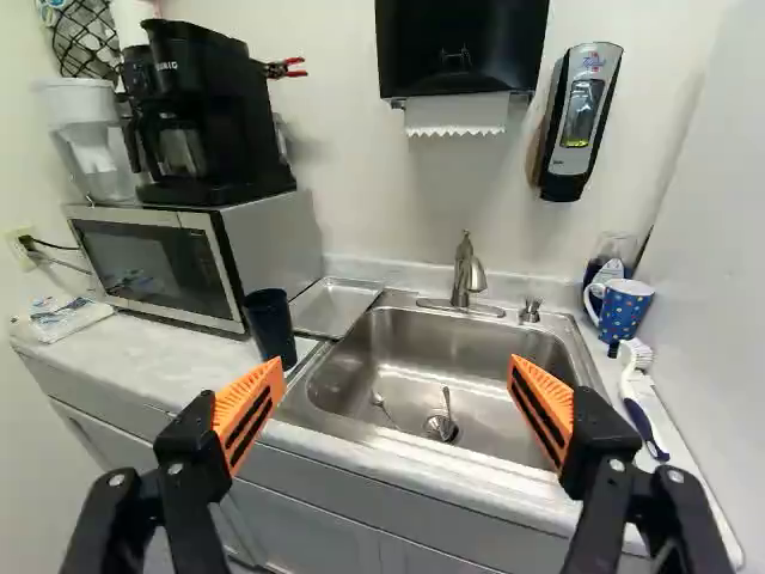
Measured in 3D, the distance from the small pump at <586, 72> to the dark cup at <267, 307> is 76.7 cm.
The estimated width of the small pump is 11.9 cm.
Comparing the basin at <404, 352> and the dark cup, the smaller distance from the camera belongs to the dark cup.
Seen from the camera, the small pump lies at a depth of 54.3 cm.
